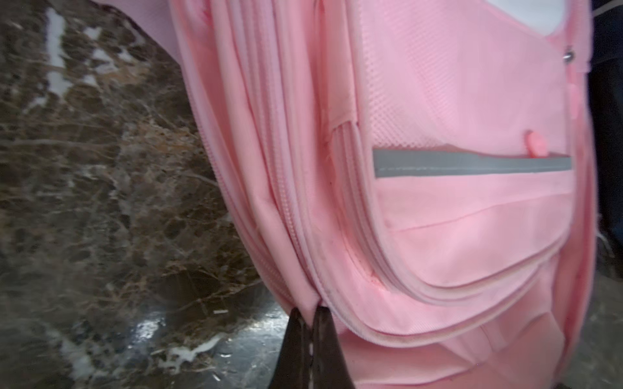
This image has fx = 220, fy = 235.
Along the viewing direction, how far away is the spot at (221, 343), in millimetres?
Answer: 122
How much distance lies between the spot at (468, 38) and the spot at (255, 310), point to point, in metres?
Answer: 0.175
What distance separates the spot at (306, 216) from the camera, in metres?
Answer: 0.082
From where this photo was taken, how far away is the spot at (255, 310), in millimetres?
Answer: 129
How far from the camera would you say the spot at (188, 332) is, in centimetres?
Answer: 11.6
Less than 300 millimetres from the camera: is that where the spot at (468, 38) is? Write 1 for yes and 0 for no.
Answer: 1
